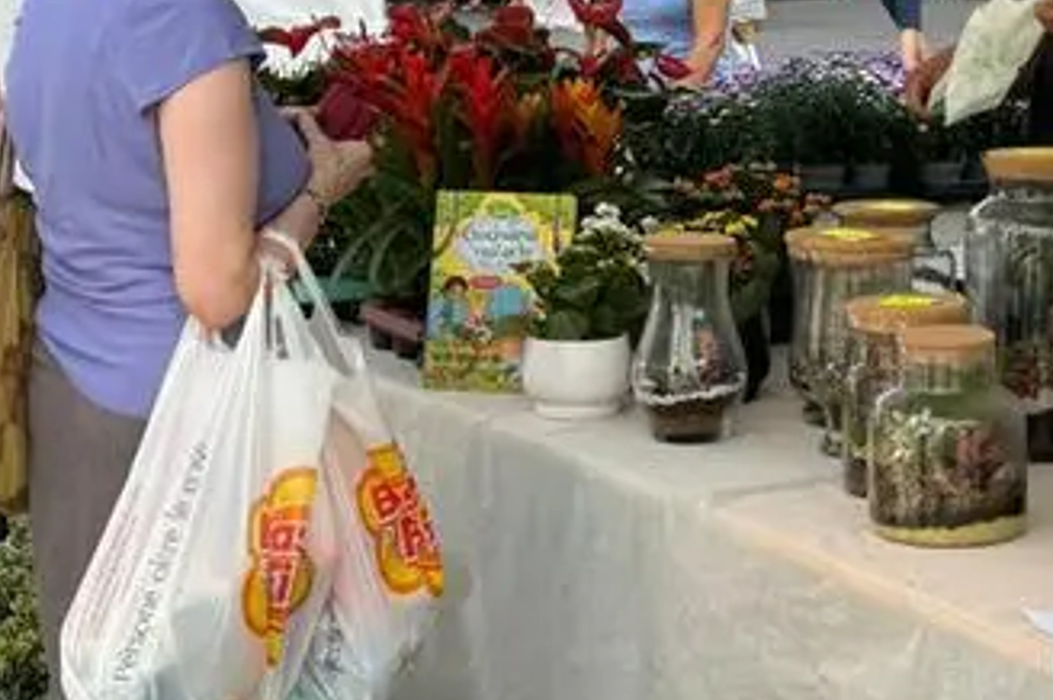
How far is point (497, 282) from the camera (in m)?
3.217
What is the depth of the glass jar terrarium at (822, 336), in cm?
275.4
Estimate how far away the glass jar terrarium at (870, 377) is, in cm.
251.8
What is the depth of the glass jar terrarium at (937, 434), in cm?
239.3
